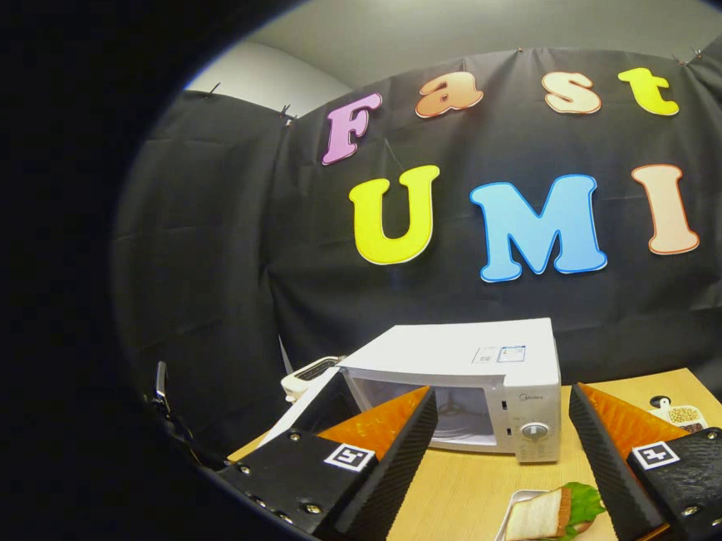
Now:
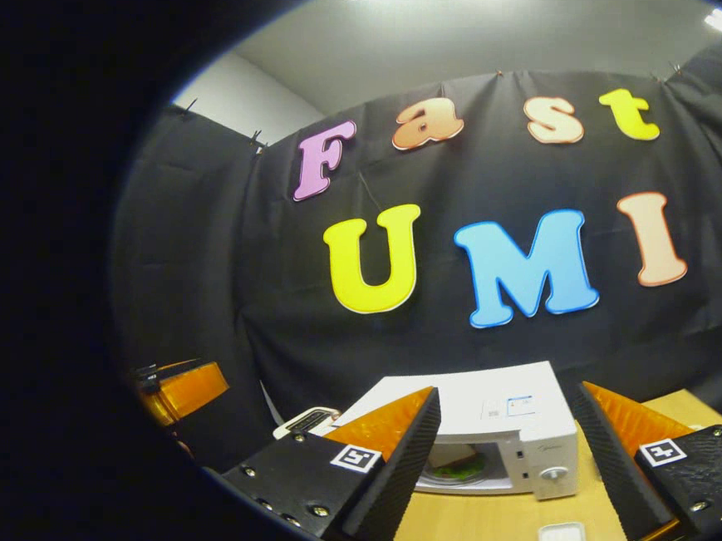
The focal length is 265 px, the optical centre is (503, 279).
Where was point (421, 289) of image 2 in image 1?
[436, 243]
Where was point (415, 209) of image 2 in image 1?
[435, 169]
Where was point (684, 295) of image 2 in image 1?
[694, 268]
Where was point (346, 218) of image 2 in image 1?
[371, 178]
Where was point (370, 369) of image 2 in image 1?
[382, 318]
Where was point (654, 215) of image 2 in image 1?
[668, 186]
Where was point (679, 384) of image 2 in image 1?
[682, 362]
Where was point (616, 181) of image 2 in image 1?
[632, 152]
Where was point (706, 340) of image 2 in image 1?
[715, 318]
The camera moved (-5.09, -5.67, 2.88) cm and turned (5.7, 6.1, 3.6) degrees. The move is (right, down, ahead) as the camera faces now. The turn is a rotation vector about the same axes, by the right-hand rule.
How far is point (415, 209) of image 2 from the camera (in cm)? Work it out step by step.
Same point in image 1: (435, 169)
Lens distortion: too large to triangulate
Depth by eye ≈ 66.6 cm
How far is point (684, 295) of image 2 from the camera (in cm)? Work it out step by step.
Same point in image 1: (694, 268)
Lens distortion: too large to triangulate
Depth by eye ≈ 65.6 cm
